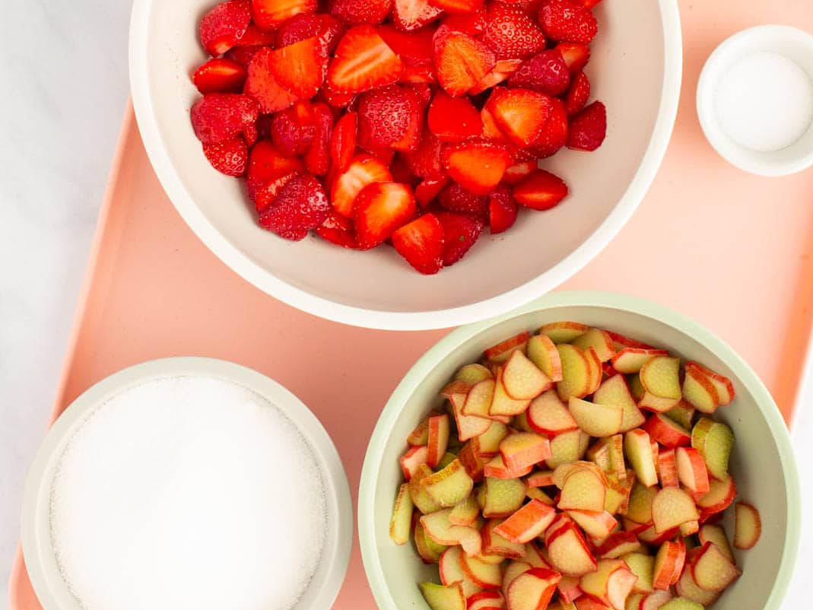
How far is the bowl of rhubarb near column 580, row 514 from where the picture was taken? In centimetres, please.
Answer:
64.1 centimetres
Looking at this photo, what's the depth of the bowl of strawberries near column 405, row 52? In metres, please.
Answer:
0.654 metres
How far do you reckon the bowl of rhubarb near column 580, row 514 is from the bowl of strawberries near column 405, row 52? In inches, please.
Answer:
8.3 inches
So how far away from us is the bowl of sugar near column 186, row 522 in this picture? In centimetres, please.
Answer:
67.4 centimetres
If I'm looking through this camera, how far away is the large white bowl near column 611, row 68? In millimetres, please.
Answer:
662 millimetres
